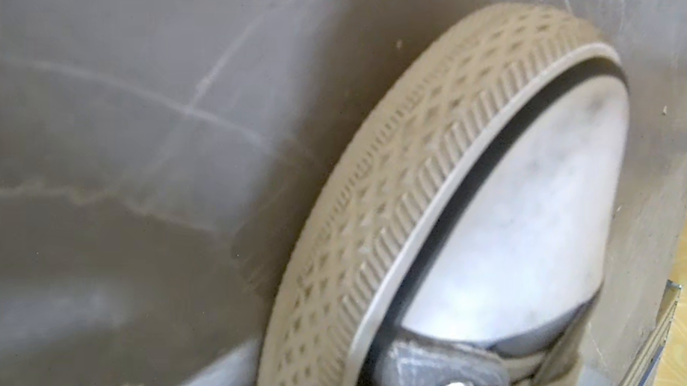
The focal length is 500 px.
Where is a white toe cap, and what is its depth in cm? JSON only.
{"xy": [520, 222], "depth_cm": 9.2}
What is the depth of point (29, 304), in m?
0.07
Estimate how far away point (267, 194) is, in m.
0.10
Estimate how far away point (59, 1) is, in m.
0.06
